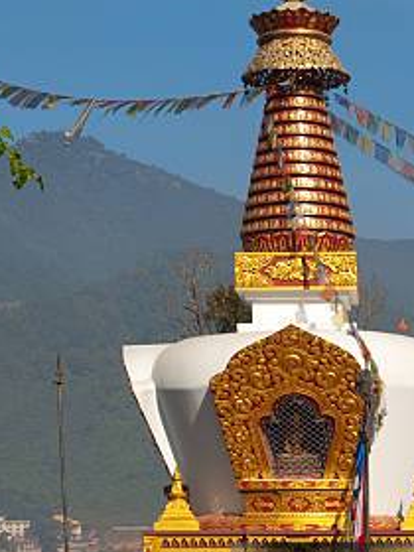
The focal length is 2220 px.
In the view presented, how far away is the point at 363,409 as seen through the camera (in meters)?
33.4

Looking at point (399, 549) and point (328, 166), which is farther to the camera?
point (328, 166)

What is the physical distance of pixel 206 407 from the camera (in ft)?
114

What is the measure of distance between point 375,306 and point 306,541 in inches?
720

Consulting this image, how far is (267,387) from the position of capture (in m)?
33.9

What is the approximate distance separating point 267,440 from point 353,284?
3012 mm

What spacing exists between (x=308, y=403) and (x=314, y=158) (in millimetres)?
4929

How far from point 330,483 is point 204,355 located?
3247 mm

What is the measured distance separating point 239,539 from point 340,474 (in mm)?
2590

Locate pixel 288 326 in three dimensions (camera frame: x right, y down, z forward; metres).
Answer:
(1.23, 0.76, 33.55)

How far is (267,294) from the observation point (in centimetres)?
3518

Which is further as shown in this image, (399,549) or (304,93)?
(304,93)

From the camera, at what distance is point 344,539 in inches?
1238

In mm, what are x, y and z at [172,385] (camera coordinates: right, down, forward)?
(-549, 1737, 35302)

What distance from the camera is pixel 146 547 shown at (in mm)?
32092

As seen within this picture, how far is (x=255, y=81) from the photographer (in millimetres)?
36220

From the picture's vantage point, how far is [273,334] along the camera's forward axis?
33706 mm

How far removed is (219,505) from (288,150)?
6053 mm

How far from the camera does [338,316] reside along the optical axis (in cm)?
3457

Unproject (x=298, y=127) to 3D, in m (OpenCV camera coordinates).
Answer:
(1.51, -2.45, 36.79)
